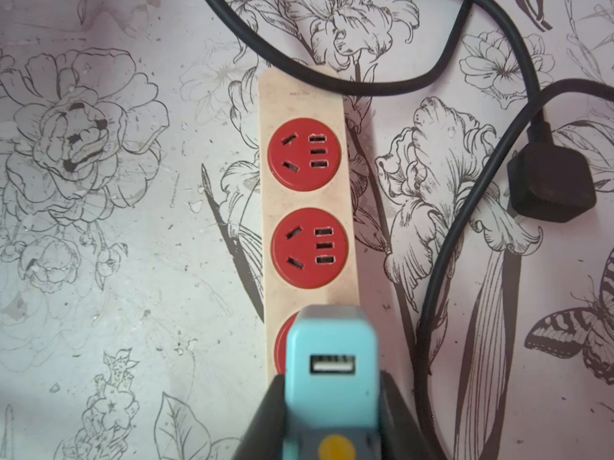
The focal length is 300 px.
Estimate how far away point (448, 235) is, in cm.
17.5
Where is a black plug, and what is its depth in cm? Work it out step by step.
Location: (550, 179)
Endpoints: (519, 213), (576, 150)
Span in pixels = sqrt((576 - 519)^2 + (213 - 150)^2) = 85 px
Actual span: about 4.2 cm
Depth = focal length * actual span / span in pixels = 300 * 4.2 / 85 = 14.8 cm
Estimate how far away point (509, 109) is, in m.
0.20
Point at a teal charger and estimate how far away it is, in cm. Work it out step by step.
Location: (334, 352)
Endpoints: (285, 394), (378, 397)
Span in pixels = sqrt((378 - 285)^2 + (397 - 394)^2) = 93 px
Actual span: about 2.5 cm
Depth = focal length * actual span / span in pixels = 300 * 2.5 / 93 = 8.1 cm
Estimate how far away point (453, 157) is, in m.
0.19
